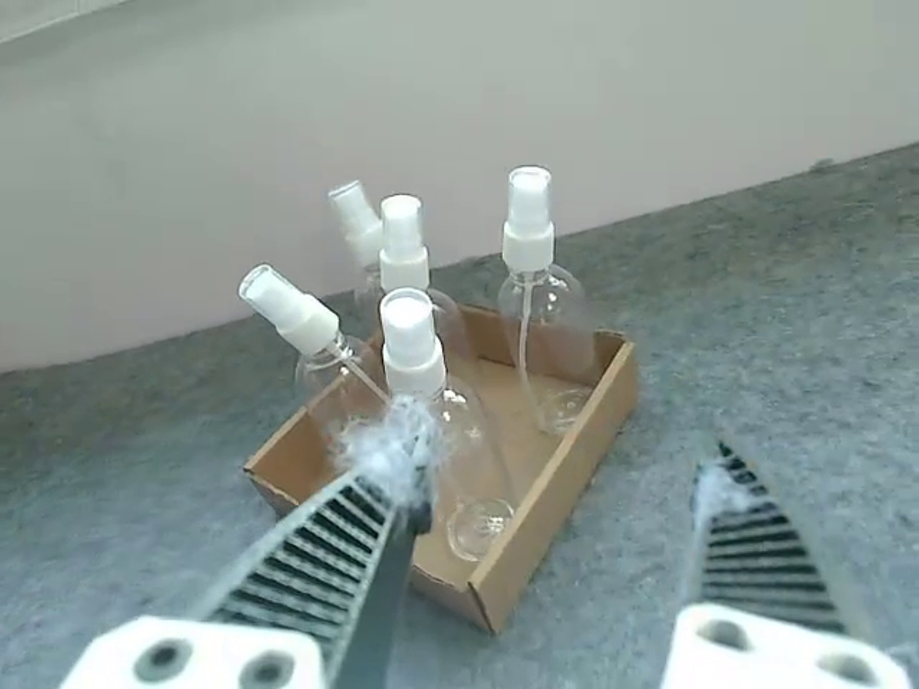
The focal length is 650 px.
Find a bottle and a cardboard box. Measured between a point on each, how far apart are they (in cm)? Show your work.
Bottle: pixel (550, 326), depth ≈ 30.6 cm
Cardboard box: pixel (553, 467), depth ≈ 28.0 cm
Gap in the image plane ≈ 6.2 cm
Depth gap = 30.6 − 28.0 = 2.6 cm
Distance = √(gap in the image plane² + depth gap²) = √(6.2² + 2.6²) = 6.7 cm
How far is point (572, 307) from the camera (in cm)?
30.3
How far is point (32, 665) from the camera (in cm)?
32.5
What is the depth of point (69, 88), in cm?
42.1
